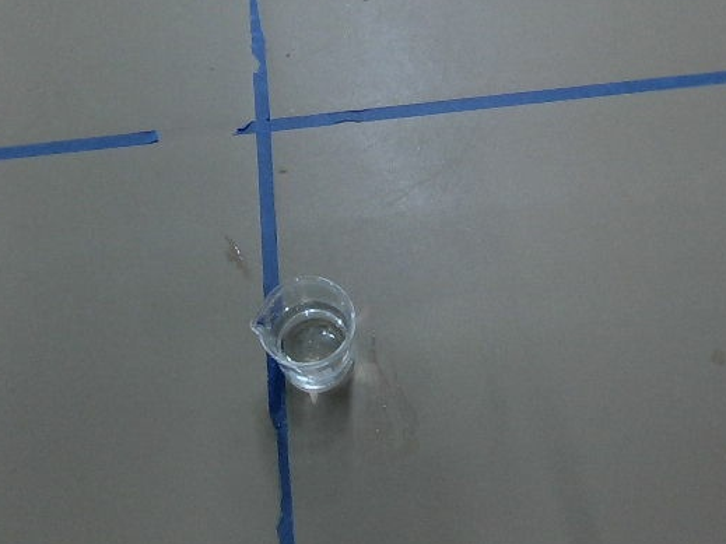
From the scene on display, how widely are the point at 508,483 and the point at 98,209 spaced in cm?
30.3

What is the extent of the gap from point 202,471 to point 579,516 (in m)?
0.206

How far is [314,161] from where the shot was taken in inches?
16.95

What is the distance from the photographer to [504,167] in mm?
426

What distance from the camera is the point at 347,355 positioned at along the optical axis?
0.356m

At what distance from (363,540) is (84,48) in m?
0.387

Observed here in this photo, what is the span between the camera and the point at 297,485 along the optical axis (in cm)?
35.3

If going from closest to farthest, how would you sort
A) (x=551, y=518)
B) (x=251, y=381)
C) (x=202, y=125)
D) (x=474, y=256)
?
(x=551, y=518), (x=251, y=381), (x=474, y=256), (x=202, y=125)

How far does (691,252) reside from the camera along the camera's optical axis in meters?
0.400

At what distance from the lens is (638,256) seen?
400mm

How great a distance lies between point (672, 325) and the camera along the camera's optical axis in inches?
15.06

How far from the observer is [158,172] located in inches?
16.92

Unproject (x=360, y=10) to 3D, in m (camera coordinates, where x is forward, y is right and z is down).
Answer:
(0.478, -0.002, -0.192)

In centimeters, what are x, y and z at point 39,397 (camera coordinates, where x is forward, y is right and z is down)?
(37.4, -18.7, 7.3)

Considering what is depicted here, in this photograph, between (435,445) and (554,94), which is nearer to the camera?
(435,445)

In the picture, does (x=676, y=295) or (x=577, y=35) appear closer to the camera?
(x=676, y=295)

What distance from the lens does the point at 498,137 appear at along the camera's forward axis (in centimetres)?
43.4

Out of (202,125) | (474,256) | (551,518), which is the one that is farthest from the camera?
(202,125)

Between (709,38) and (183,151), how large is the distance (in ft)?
1.241

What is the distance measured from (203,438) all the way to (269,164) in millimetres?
181

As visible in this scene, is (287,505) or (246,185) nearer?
(287,505)

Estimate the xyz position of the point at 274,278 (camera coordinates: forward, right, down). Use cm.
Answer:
(39.9, -5.4, 0.4)

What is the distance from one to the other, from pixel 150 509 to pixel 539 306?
0.250 meters
